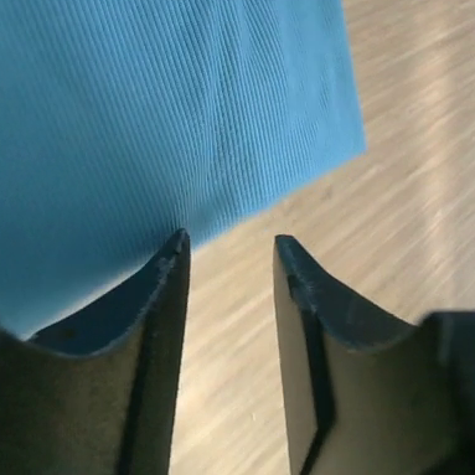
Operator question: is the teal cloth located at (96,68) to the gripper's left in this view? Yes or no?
yes
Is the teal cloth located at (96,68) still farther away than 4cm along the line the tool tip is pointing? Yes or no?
no
